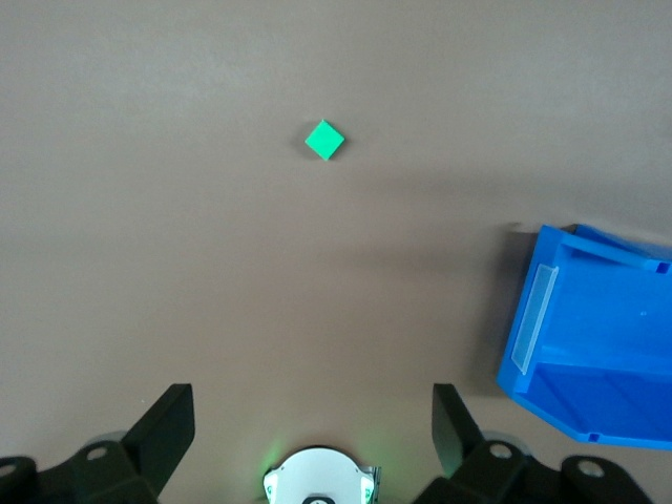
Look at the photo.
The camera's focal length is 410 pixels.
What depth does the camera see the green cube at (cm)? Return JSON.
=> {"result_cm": 47.9}
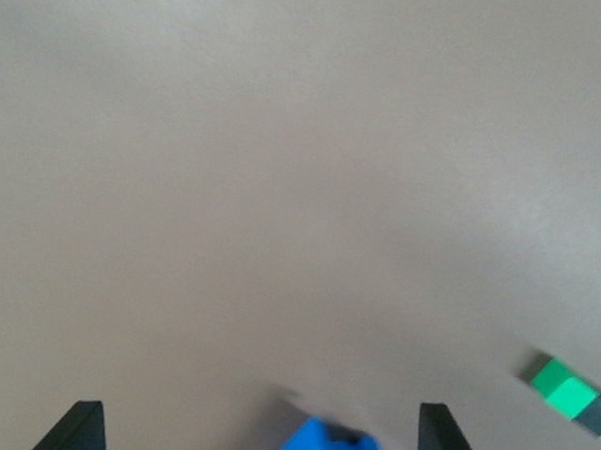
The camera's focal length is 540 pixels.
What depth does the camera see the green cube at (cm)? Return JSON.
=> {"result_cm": 47.2}
